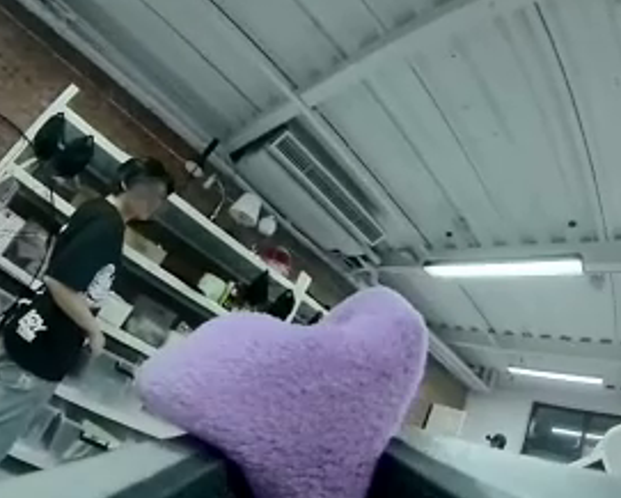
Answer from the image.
1. Please report the distance between the lens and the spot at pixel (571, 118).
Looks like 149cm.
2. Tell me how far into the scene the spot at pixel (74, 409) sits, measured from the camera.
Roughly 151cm from the viewpoint.
3. Would the spot at pixel (299, 304) be more than 140cm from the camera in this shot? Yes or no?
Yes.
4. Could you tell me how far apart the spot at pixel (74, 409) and the spot at pixel (337, 359) really are?
It comes to 208cm.
5. Which has the larger distance to the camera, the spot at pixel (337, 359) or the spot at pixel (156, 336)?
The farther one is the spot at pixel (156, 336).
6. Report the depth value at the spot at pixel (24, 177).
The spot at pixel (24, 177) sits about 137cm away.
7. Distance of the spot at pixel (321, 485) from the lens?
Somewhere near 7cm.
8. Next, the distance between the spot at pixel (24, 177) and the spot at pixel (571, 118).
276cm or so.
